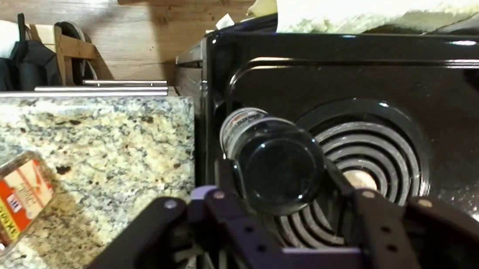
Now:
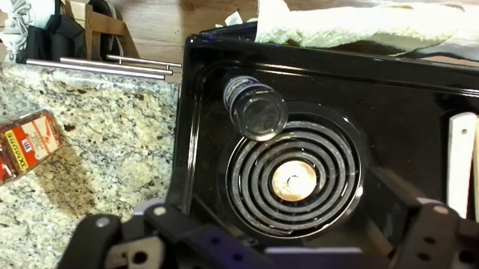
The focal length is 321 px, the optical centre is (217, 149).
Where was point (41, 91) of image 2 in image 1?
[22, 129]
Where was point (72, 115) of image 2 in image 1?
[66, 153]
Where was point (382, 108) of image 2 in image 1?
[439, 94]
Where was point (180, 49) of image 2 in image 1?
[157, 65]
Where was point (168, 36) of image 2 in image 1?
[142, 54]
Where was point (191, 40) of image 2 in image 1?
[213, 40]
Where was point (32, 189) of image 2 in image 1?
[22, 255]
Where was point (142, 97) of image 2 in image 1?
[151, 120]
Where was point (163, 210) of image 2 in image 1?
on the gripper
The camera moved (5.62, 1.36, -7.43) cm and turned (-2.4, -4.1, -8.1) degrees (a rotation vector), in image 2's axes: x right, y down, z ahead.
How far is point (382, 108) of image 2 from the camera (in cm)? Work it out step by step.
Match in image 1: (439, 94)
Lens distortion: small
Without the rotation = (439, 94) rotated by (2.4, 4.1, 8.1) degrees = (483, 112)
Shift in x = 483 − 382 = 101 px
Pixels from centre = 483 − 217 = 266 px
Depth = (focal length × move right − pixels from centre × move ahead) / shift = (321 × 5.62 − 266 × (-7.43)) / 101 = (1804.02 − (-1976.38)) / 101 = 3780.4 / 101 = 37.4 cm
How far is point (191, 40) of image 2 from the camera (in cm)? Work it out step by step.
Match in image 1: (213, 40)
Lens distortion: small
Without the rotation = (213, 40) rotated by (2.4, 4.1, 8.1) degrees = (253, 27)
Shift in x = 253 − 191 = 62 px
Pixels from centre = 253 − 217 = 36 px
Depth = (focal length × move right − pixels from centre × move ahead) / shift = (321 × 5.62 − 36 × (-7.43)) / 62 = (1804.02 − (-267.48)) / 62 = 2071.5 / 62 = 33.4 cm
